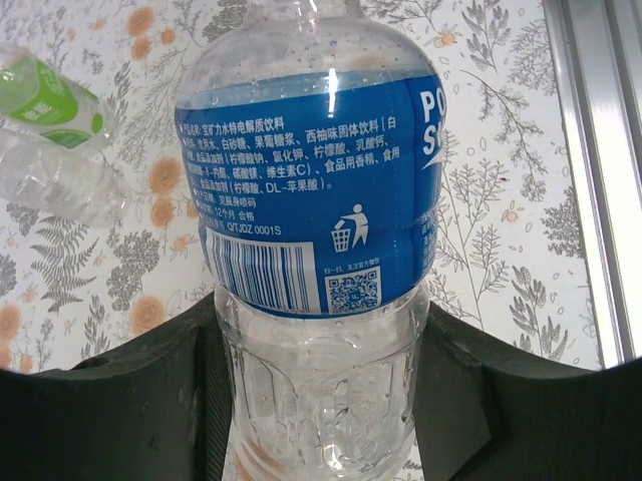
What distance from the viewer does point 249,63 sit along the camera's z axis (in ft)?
0.244

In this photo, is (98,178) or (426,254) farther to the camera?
(98,178)

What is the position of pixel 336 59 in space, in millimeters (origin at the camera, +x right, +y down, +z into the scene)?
(4, -33, 71)

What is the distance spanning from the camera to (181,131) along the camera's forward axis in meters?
0.082

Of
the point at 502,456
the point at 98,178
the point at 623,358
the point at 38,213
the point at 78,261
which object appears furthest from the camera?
the point at 38,213

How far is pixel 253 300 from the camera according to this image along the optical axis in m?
0.085

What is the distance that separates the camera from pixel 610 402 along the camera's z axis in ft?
0.145

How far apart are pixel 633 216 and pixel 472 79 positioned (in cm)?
16.2

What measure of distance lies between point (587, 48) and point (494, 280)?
200 mm

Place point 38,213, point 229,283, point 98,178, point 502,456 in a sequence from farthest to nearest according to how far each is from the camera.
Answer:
point 38,213, point 98,178, point 229,283, point 502,456

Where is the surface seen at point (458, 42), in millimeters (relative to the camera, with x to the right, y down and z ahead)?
(125, -175, 343)

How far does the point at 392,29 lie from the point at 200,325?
35.3 centimetres

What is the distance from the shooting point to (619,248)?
27.5cm

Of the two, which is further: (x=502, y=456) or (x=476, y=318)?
(x=476, y=318)

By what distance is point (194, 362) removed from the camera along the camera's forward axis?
89mm

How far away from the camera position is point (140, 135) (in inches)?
17.20

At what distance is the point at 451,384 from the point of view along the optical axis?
8.5cm

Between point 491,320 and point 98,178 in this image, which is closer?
point 491,320

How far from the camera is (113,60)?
47.7 cm

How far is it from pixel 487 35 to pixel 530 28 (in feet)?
0.110

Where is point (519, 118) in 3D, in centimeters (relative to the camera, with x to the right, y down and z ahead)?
(16.3, -9.9, 31.4)

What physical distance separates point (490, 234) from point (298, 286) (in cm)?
26.3

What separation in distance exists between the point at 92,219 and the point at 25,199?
0.251 ft
